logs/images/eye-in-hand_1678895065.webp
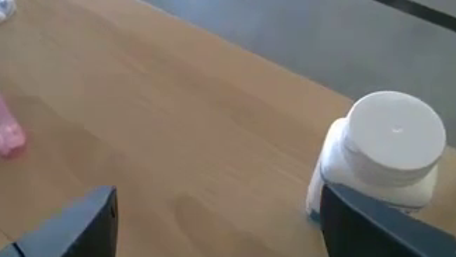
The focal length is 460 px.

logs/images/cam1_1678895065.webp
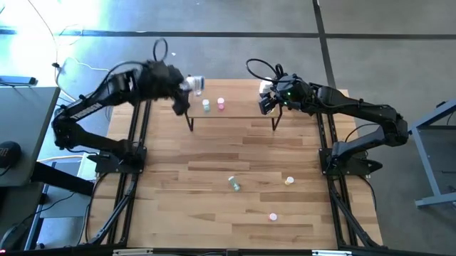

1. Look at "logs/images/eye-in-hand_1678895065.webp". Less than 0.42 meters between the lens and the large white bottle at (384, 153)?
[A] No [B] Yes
[B] Yes
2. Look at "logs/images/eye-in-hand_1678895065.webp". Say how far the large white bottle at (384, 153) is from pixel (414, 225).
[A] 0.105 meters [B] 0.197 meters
[A] 0.105 meters
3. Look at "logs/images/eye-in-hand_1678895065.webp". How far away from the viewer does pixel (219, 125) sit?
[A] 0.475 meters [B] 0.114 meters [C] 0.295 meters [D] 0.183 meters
[C] 0.295 meters
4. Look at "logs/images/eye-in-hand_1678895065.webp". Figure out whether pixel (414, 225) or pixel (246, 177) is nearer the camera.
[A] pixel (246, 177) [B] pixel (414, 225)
[B] pixel (414, 225)
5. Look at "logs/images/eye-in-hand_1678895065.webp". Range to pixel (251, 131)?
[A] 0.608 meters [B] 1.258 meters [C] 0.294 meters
[C] 0.294 meters
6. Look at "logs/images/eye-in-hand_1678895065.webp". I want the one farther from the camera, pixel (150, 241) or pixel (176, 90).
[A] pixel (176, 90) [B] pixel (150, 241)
[A] pixel (176, 90)
